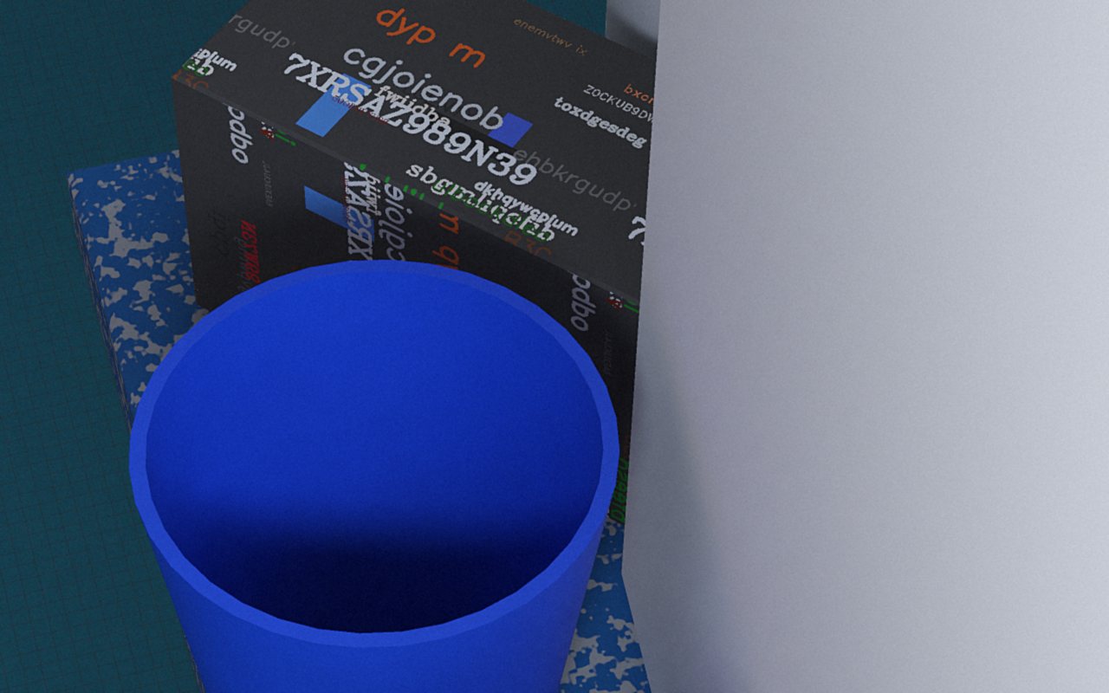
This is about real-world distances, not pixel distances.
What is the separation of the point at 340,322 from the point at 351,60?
0.303 feet

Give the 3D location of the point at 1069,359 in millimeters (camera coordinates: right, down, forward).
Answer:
(56, 1, 316)

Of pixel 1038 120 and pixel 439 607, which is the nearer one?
pixel 1038 120

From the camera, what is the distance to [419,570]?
62.7 centimetres

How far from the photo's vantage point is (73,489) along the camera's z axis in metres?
1.575

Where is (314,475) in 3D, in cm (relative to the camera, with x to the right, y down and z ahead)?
(-5.0, 2.7, 60.3)

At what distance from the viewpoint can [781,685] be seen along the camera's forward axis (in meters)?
0.495

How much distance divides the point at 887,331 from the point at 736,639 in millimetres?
148

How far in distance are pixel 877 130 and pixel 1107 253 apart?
0.288 ft

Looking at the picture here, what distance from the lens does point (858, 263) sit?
1.322ft

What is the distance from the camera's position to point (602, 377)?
0.629m

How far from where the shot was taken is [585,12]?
1.819 m

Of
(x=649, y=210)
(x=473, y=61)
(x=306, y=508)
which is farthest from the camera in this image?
(x=473, y=61)

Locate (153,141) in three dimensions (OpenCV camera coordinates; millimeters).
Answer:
(-239, -122, 1741)

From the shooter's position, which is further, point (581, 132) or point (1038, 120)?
point (581, 132)

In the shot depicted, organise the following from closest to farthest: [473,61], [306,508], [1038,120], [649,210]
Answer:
[1038,120] < [649,210] < [306,508] < [473,61]

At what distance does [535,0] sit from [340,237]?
119.2 centimetres

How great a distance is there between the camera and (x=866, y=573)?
42.2cm

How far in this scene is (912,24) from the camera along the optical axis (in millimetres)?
360

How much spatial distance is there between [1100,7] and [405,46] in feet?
1.220

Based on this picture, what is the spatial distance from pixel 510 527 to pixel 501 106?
9.8cm

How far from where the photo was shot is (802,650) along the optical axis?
47.3cm

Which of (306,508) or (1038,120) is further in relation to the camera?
(306,508)
